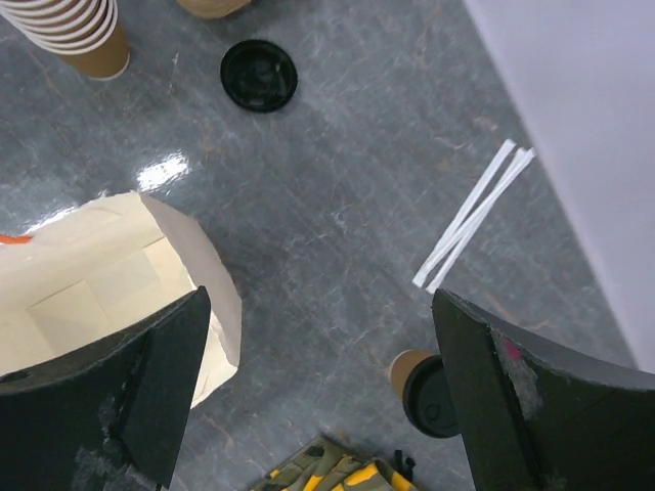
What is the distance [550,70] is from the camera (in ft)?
1.640

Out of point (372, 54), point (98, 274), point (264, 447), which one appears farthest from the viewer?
point (372, 54)

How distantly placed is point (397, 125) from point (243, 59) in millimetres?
210

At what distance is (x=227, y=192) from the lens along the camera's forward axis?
1.584 ft

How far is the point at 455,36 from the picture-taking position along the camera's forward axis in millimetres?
543

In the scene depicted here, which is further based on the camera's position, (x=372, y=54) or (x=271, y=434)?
(x=372, y=54)

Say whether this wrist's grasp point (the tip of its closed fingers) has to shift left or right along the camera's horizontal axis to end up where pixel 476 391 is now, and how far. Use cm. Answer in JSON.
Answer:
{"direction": "right", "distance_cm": 4.4}

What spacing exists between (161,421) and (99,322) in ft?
1.340

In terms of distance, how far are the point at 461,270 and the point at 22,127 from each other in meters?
0.555

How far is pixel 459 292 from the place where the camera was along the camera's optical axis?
1.761 feet

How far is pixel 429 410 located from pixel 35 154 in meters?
0.514

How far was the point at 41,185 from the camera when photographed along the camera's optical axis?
1.460 feet

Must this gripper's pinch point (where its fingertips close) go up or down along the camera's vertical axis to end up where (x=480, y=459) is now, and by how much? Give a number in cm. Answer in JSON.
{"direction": "down", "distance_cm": 3.8}

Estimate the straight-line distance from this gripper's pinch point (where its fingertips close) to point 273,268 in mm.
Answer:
348

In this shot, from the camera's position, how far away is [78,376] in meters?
0.076

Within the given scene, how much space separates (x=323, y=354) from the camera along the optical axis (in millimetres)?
501

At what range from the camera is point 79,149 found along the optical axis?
45.3 centimetres

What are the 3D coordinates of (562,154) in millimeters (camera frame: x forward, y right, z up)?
(542, 324, 125)

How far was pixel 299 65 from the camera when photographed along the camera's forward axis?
1.646 feet

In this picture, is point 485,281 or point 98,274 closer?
point 98,274

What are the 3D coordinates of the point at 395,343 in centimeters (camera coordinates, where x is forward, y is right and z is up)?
(51.9, 9.1, -12.5)

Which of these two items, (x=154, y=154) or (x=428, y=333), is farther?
(x=428, y=333)

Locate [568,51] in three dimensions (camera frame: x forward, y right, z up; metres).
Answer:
(0.468, 0.287, 0.231)

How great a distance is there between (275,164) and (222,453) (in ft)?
1.167

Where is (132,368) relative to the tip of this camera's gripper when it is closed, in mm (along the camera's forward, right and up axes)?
(-57, -43, -8)

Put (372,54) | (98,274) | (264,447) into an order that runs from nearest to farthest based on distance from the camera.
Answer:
(98,274), (264,447), (372,54)

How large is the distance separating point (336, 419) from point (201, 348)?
0.408m
